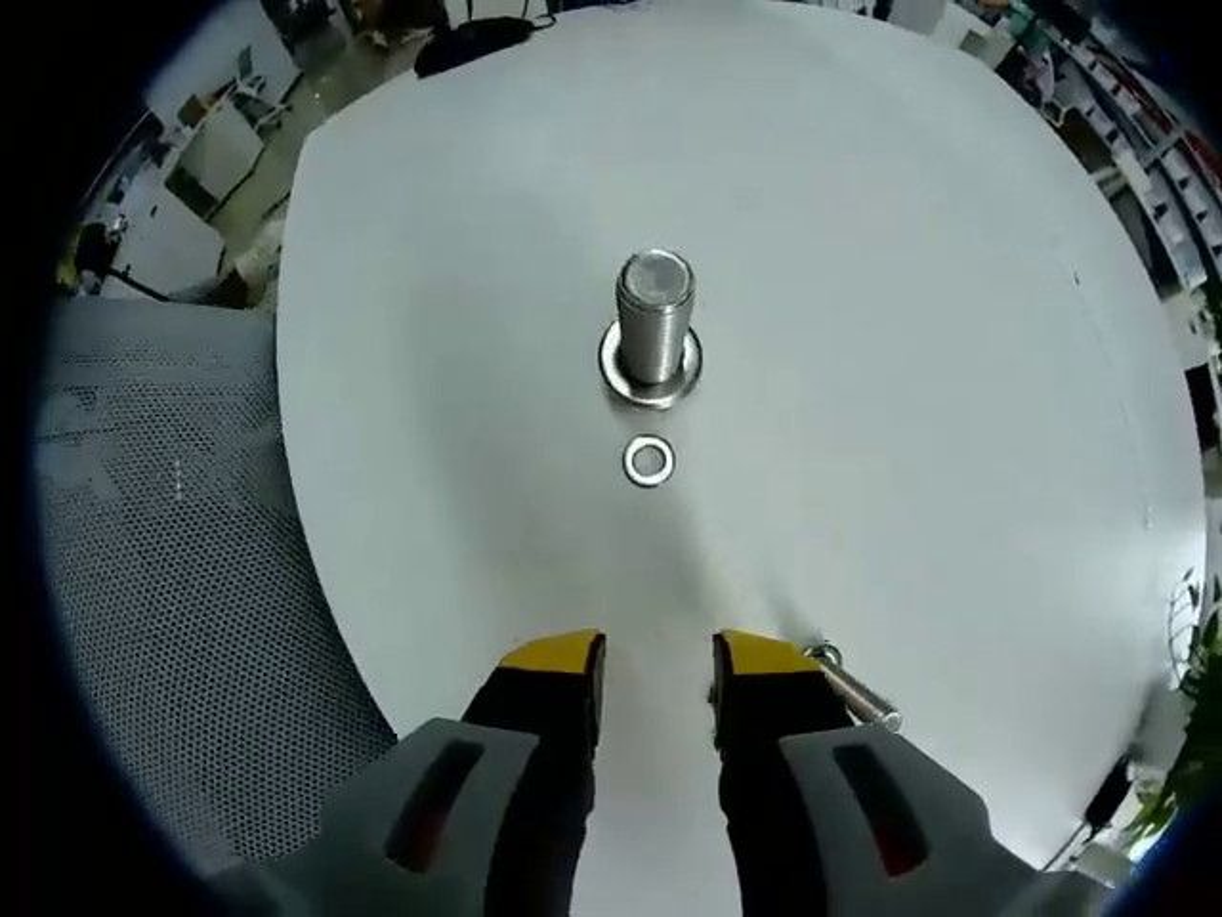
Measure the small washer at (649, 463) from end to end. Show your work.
Real span ≈ 1.9 cm
Edge pixels: (649, 434), (649, 486)
Apparent span = 486 - 434 = 52 px
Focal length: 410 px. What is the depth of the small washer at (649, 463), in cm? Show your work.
Depth = focal length * real span / apparent span = 410 * 1.9 / 52 = 15.0 cm
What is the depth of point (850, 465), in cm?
15.2
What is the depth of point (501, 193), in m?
0.17
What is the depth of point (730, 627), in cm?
14.3
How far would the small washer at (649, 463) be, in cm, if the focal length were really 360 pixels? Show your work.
Depth = focal length * real span / apparent span = 360 * 1.9 / 52 = 13.2 cm
